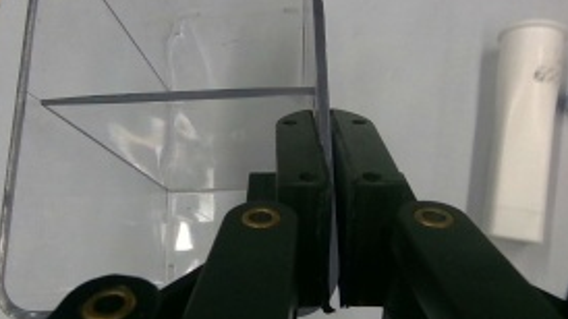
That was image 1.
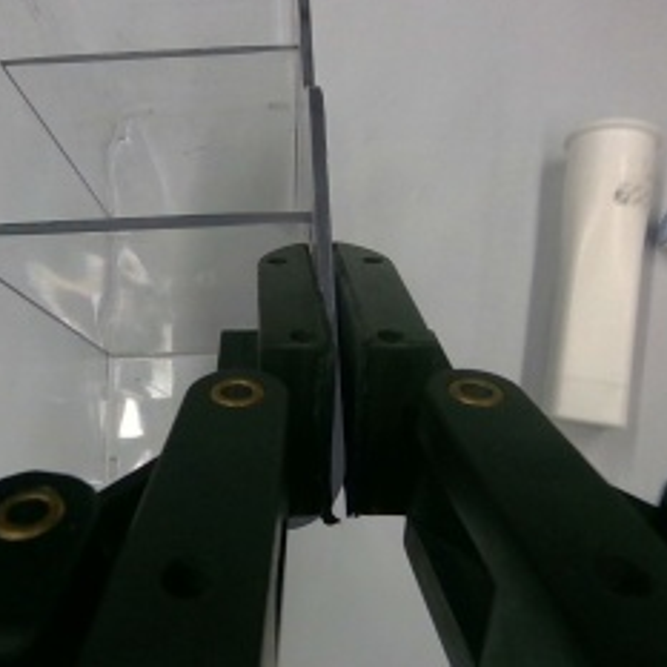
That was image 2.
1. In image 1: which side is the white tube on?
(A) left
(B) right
(B) right
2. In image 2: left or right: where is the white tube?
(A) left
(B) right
(B) right
